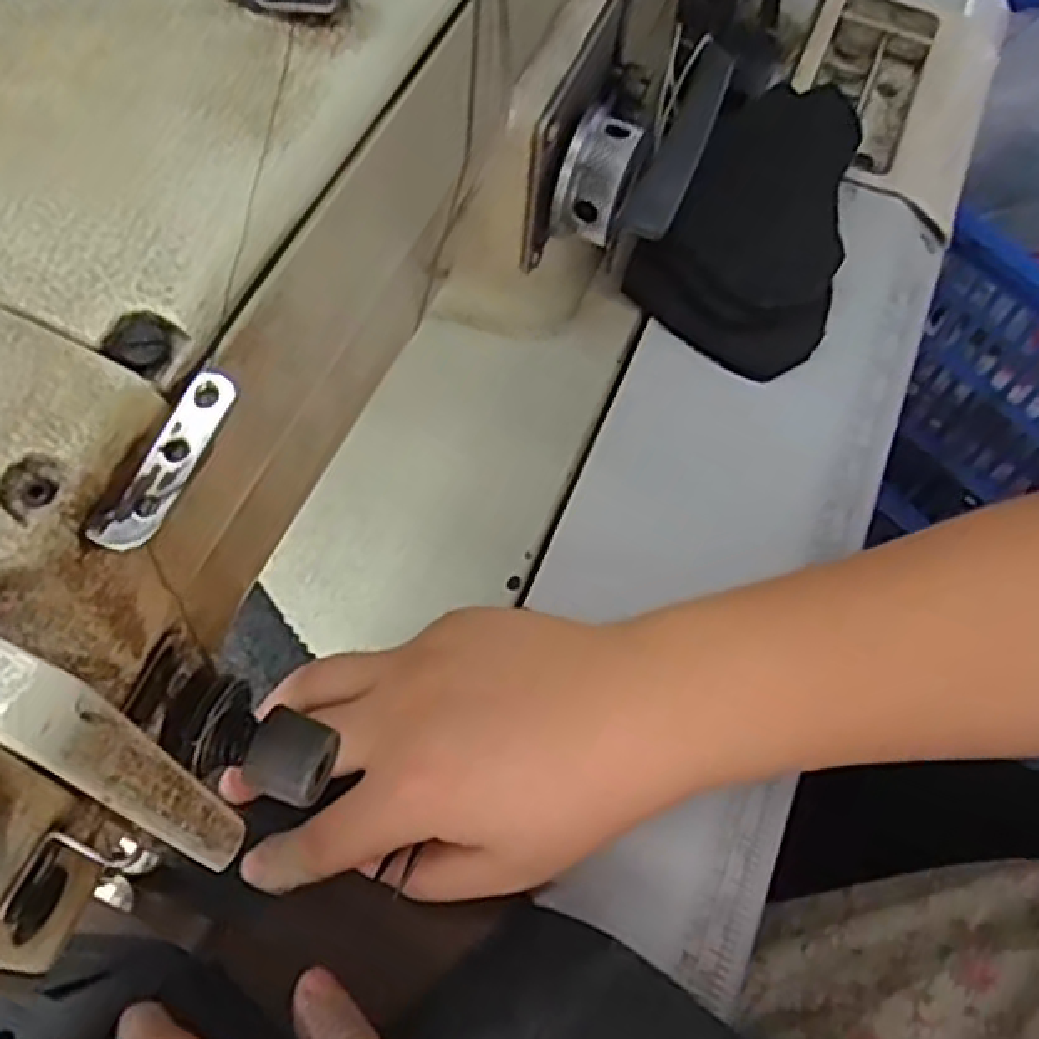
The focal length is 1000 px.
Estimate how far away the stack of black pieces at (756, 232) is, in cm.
45.7
